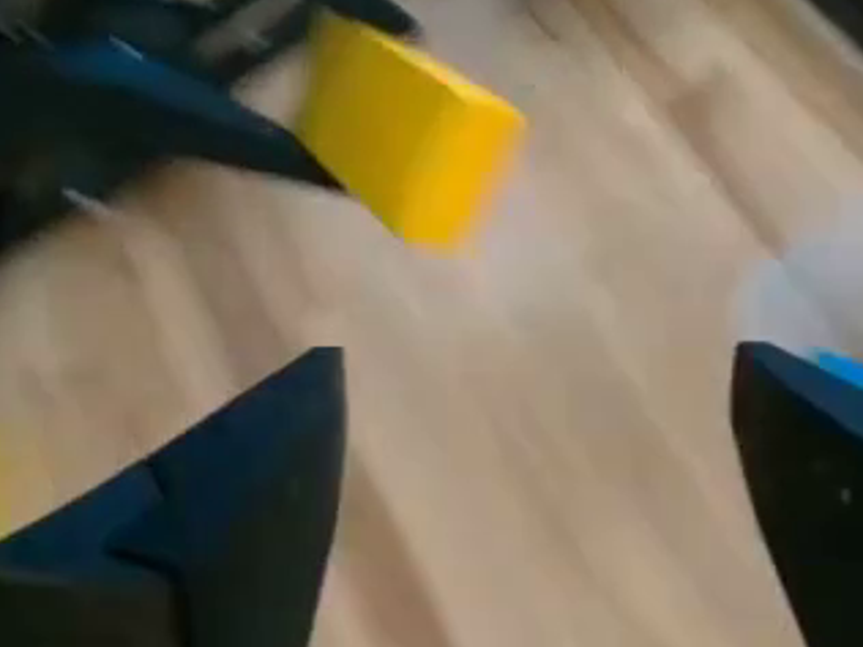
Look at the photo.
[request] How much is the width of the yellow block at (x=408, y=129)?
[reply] 3.1 centimeters
